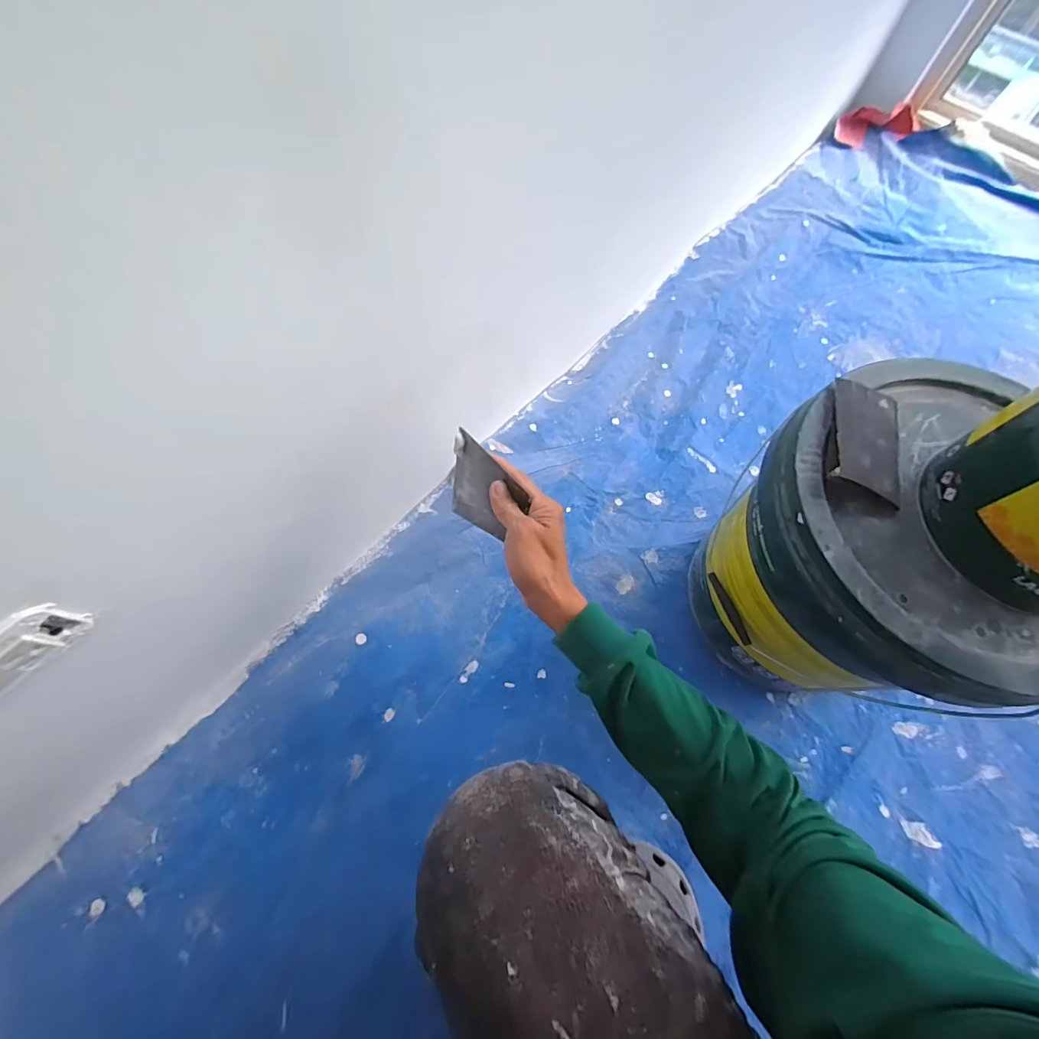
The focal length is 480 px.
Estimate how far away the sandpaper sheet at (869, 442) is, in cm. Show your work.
Edge pixels: (837, 379), (898, 506)
Physical size ≈ 12.3 cm
Size in the image = sqrt((898 - 837)^2 + (506 - 379)^2) = 141 px
Depth = focal length * physical size / size in the image = 480 * 12.3 / 141 = 41.9 cm
